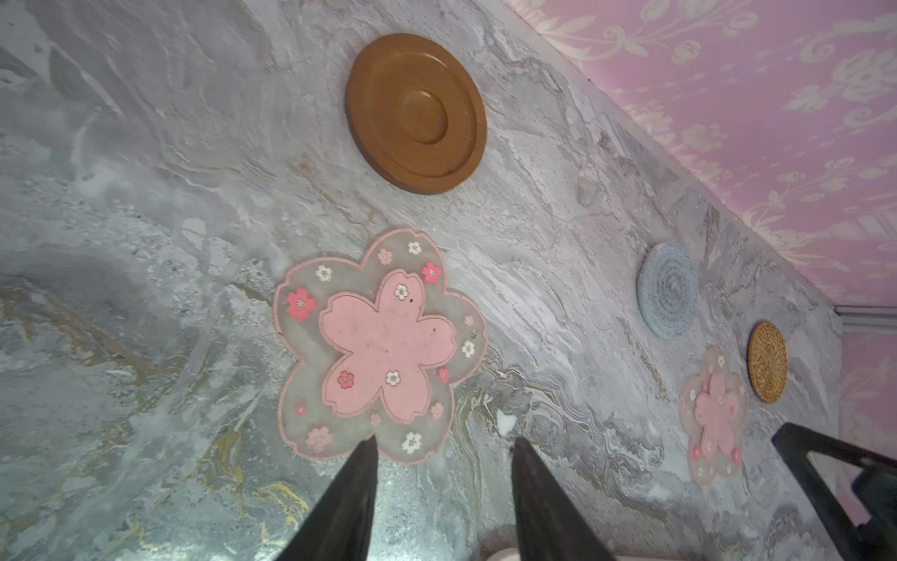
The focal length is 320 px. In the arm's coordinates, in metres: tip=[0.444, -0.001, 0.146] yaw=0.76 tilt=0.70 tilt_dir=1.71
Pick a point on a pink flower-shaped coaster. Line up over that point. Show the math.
Pink flower-shaped coaster: pixel (384, 337)
Where the gripper would land: (356, 373)
Offset right in the picture ≈ 0.019 m
Offset up in the picture ≈ 0.020 m
Picture right, in the arm's axes = (cos(yaw), sin(yaw)) = (cos(0.76), sin(0.76)) = (0.725, 0.689)
Picture up, in the arm's axes = (-sin(yaw), cos(yaw)) = (-0.689, 0.725)
Move = offset right × picture right + offset up × picture up = 0.019 × (0.725, 0.689) + 0.020 × (-0.689, 0.725) = (0.000, 0.028) m
New position = tip + move = (0.444, -0.001) + (0.000, 0.028) = (0.444, 0.027) m
Distance to move = √(0.000² + 0.028²) = 0.028 m
Lined up before the move (within 0.02 m)? 0.028 ≥ 0.02, so no
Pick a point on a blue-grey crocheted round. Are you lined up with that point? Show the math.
Blue-grey crocheted round: pixel (668, 283)
Where the gripper would land: (356, 373)
Offset right in the picture ≈ 0.346 m
Offset up in the picture ≈ 0.063 m
Picture right, in the arm's axes = (cos(yaw), sin(yaw)) = (cos(0.76), sin(0.76)) = (0.725, 0.689)
Picture up, in the arm's axes = (-sin(yaw), cos(yaw)) = (-0.689, 0.725)
Move = offset right × picture right + offset up × picture up = 0.346 × (0.725, 0.689) + 0.063 × (-0.689, 0.725) = (0.207, 0.284) m
New position = tip + move = (0.444, -0.001) + (0.207, 0.284) = (0.651, 0.283) m
Distance to move = √(0.207² + 0.284²) = 0.351 m
Lined up (within 0.02 m)? 0.351 ≥ 0.02, so no
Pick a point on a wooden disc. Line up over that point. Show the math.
Wooden disc: pixel (416, 111)
Where the gripper would land: (356, 373)
Offset right in the picture ≈ 0.039 m
Offset up in the picture ≈ 0.176 m
Picture right, in the arm's axes = (cos(yaw), sin(yaw)) = (cos(0.76), sin(0.76)) = (0.725, 0.689)
Picture up, in the arm's axes = (-sin(yaw), cos(yaw)) = (-0.689, 0.725)
Move = offset right × picture right + offset up × picture up = 0.039 × (0.725, 0.689) + 0.176 × (-0.689, 0.725) = (-0.093, 0.154) m
New position = tip + move = (0.444, -0.001) + (-0.093, 0.154) = (0.351, 0.153) m
Distance to move = √((-0.093)² + 0.154²) = 0.180 m
Lined up before the move (within 0.02 m)? 0.180 ≥ 0.02, so no
